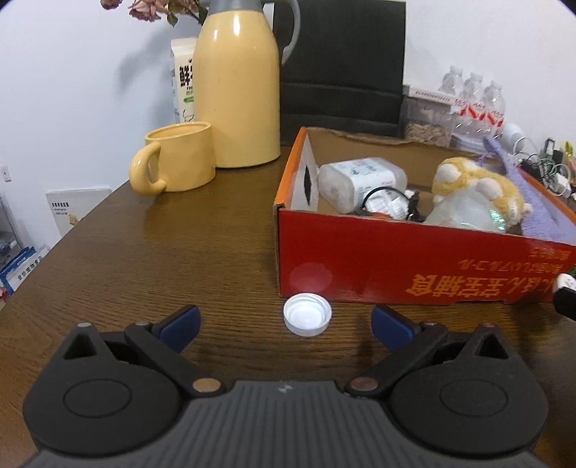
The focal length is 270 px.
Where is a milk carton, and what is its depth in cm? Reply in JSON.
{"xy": [180, 48], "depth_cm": 36.7}
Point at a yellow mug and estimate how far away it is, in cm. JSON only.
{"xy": [176, 160], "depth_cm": 30.7}
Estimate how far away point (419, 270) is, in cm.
15.2
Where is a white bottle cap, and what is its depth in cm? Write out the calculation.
Pixel: (306, 311)
Endpoints: (283, 315), (331, 315)
Size in pixels = 331 - 283 = 48 px
Real size ≈ 2.9 cm
Distance = focal length * real size / size in pixels = 270 * 2.9 / 48 = 16.3 cm
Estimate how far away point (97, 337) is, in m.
0.07
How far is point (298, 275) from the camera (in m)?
0.17
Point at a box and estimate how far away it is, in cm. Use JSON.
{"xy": [328, 254], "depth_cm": 15.4}
